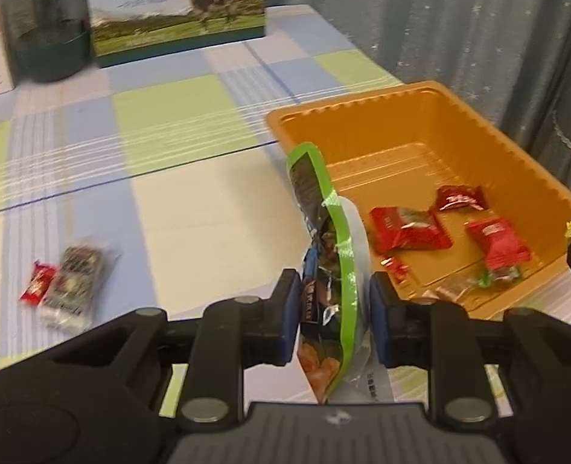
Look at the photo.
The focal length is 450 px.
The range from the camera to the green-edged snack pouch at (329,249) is 14 centimeters.
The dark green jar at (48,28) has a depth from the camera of 52 centimeters.
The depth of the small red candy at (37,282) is 33 centimeters.
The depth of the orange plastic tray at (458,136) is 45 centimeters.
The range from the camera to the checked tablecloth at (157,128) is 50 centimeters.
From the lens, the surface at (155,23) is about 59 centimeters away.
